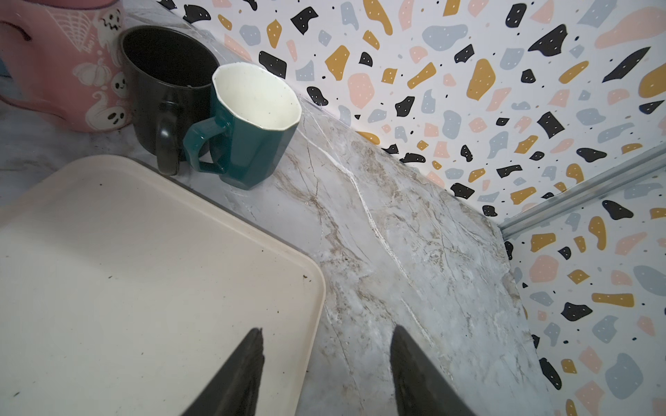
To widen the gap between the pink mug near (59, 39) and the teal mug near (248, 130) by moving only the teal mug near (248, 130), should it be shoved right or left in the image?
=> right
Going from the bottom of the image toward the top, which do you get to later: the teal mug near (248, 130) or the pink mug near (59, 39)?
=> the pink mug
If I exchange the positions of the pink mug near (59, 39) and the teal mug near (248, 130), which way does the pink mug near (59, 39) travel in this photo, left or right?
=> right
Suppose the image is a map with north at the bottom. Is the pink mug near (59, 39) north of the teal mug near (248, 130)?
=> no
